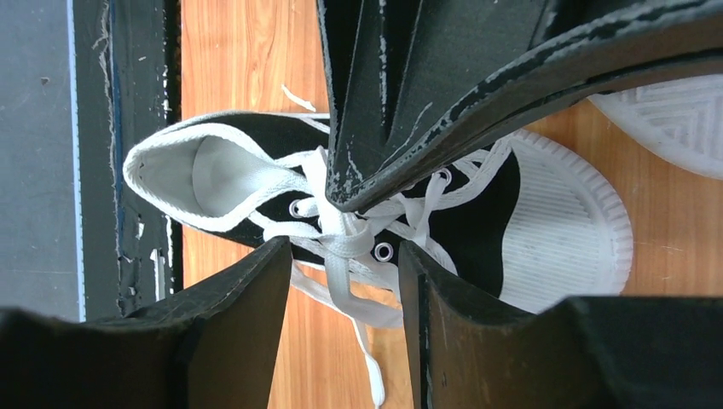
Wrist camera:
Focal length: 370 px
1. how far apart the point at column 86, row 72 and the point at column 164, row 142
Give it in mm.
~238 mm
2. How far apart are the point at column 493, row 41 and the point at column 695, row 222 in real space, point to point in mm?
~156 mm
3. How far away from the viewer does the point at column 656, row 141 sit in mm?
~138 mm
4. Can you tell how far the point at column 191, row 383 is from the camera in mm?
~60 mm
5. The point at column 441, row 222 vs the point at column 86, row 72: is the first one nearer the camera?
Yep
6. Which is farther away in this picture, the point at column 493, row 41 or the point at column 164, row 142?
The point at column 164, row 142
